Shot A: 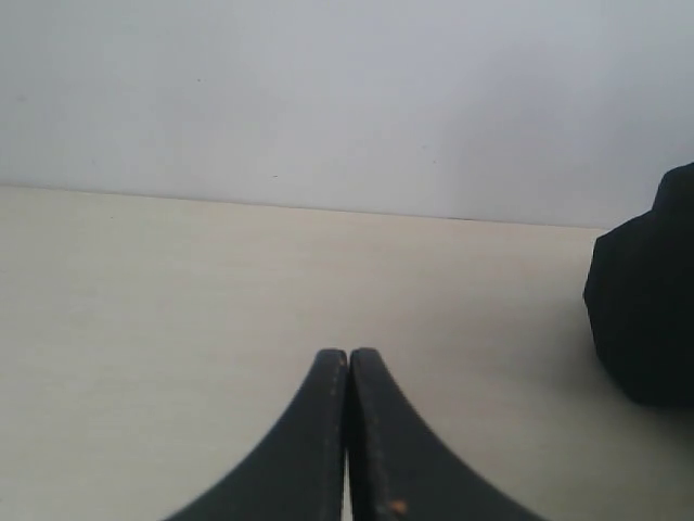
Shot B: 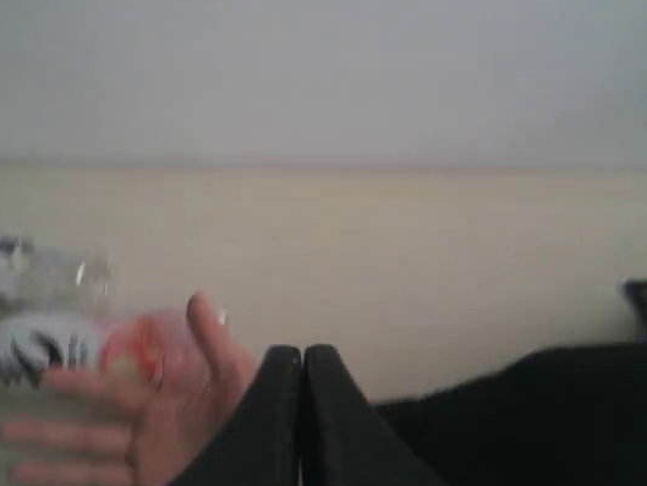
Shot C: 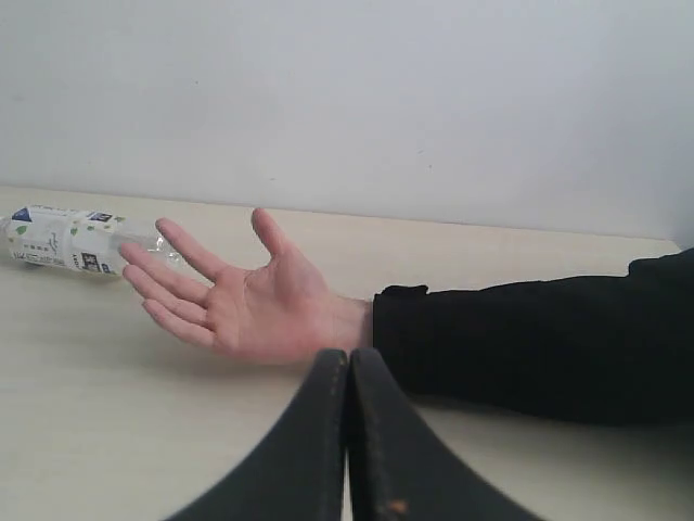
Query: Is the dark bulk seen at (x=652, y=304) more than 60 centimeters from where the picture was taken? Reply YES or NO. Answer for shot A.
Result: NO
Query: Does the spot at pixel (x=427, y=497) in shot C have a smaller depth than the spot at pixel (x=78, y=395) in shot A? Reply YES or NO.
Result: YES
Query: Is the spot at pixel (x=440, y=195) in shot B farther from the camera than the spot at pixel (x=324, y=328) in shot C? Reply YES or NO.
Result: YES
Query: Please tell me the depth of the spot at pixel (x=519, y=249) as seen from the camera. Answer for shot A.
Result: 66.5 centimeters
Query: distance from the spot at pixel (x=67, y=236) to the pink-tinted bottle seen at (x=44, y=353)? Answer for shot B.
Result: 18.4 centimeters
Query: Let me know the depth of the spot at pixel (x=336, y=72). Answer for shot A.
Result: 63.0 centimeters
